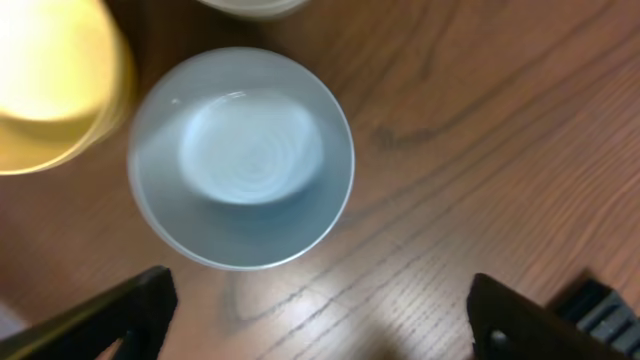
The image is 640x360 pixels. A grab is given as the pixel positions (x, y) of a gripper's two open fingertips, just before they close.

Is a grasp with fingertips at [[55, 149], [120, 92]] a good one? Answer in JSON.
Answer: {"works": false, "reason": "misses"}

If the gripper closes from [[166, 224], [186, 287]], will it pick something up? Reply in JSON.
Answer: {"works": false, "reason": "finger_hits_object"}

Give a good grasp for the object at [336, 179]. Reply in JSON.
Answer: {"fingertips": [[245, 209], [259, 272]]}

